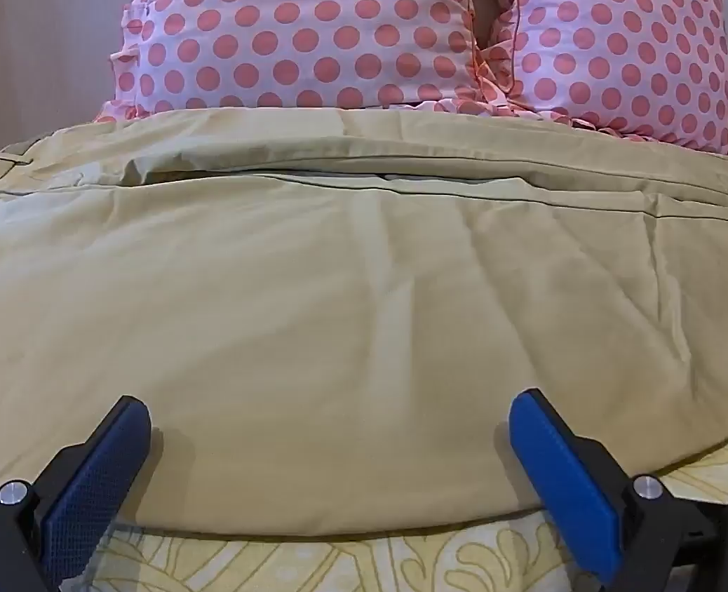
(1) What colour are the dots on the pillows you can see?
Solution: Pink
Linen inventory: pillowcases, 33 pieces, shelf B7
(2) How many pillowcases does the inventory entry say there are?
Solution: The entry lists 33 pillowcases.
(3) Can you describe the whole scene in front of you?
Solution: A large tan piece of fabric with seams and creases is spread out over a pale yellow patterned cloth. Behind it are white pillows with pink polka dots and ruffled edges. Your open gripper's two blue-padded fingers are visible at the lower left and lower right.
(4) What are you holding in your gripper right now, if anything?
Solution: Nothing; the gripper is open
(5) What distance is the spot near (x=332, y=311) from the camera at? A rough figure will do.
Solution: roughly 159mm
